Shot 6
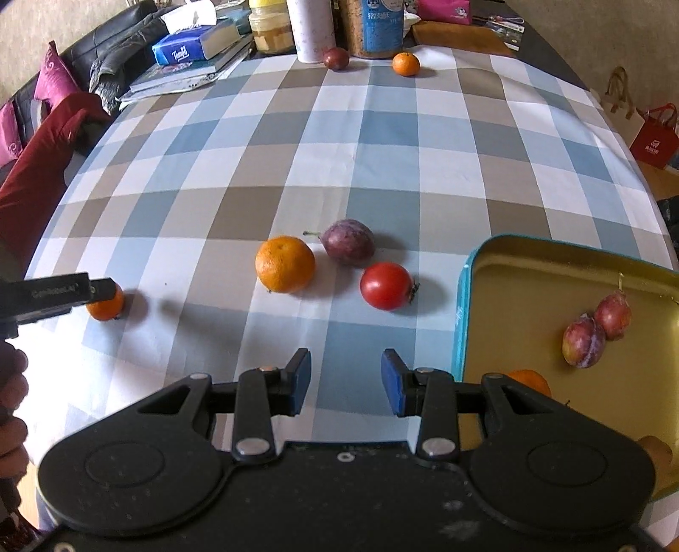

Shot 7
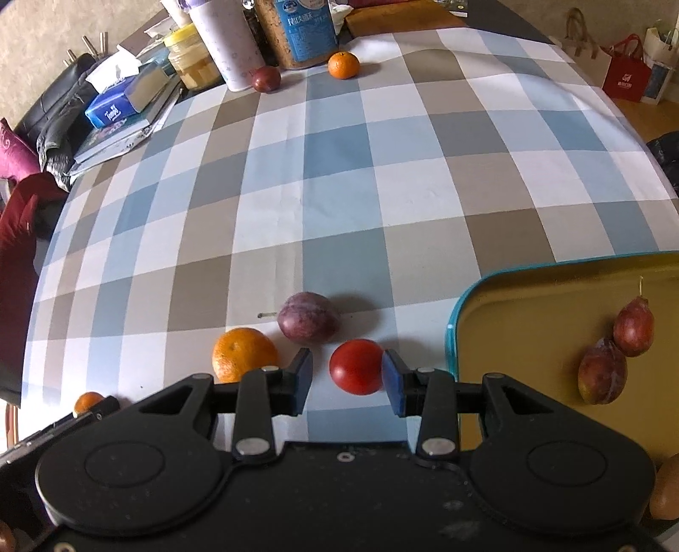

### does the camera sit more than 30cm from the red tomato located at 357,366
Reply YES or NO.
NO.

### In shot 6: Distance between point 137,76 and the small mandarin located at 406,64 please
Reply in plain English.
The real-world distance between point 137,76 and the small mandarin located at 406,64 is approximately 73.7cm.

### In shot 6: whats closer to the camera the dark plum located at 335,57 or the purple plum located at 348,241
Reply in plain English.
Of the dark plum located at 335,57 and the purple plum located at 348,241, the camera is closer to the purple plum.

